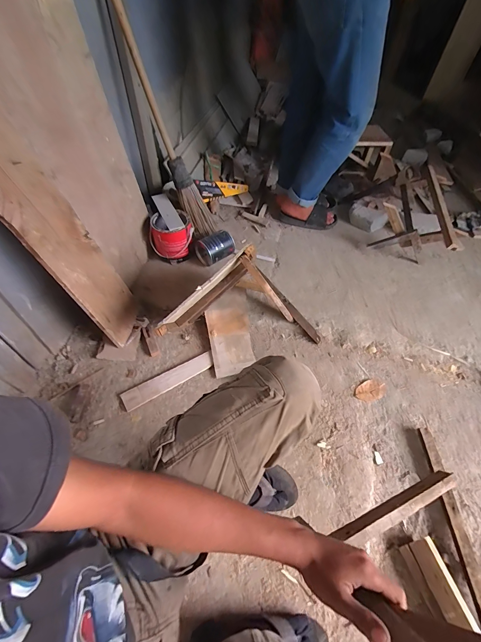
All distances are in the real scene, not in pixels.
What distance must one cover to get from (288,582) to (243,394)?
1.773 ft

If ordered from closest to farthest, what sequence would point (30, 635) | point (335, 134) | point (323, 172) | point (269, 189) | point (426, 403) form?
1. point (30, 635)
2. point (426, 403)
3. point (335, 134)
4. point (323, 172)
5. point (269, 189)

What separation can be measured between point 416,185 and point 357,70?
803 mm

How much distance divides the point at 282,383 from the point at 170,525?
0.226 m

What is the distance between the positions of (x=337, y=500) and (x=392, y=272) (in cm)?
89.8

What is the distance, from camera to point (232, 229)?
54.67 inches

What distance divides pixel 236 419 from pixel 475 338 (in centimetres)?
105.3

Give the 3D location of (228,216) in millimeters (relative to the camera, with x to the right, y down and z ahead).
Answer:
(-59, -509, 1441)

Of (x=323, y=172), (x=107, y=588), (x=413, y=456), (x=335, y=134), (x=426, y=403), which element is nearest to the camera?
(x=107, y=588)

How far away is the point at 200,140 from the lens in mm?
1587

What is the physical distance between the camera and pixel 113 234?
1020 millimetres

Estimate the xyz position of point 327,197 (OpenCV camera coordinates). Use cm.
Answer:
(43.9, -62.1, 148.2)

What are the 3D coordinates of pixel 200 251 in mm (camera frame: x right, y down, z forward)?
(-164, -284, 1210)

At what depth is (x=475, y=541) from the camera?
0.725 metres

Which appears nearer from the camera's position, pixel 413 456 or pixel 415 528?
pixel 415 528

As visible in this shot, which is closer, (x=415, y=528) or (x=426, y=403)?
(x=415, y=528)

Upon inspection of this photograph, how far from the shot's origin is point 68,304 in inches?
40.01

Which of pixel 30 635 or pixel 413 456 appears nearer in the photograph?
pixel 30 635

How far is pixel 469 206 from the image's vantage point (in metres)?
1.540

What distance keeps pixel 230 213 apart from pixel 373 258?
0.694m

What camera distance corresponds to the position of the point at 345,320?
108.0 cm

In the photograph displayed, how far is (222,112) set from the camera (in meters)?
1.789

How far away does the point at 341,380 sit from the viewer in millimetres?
975
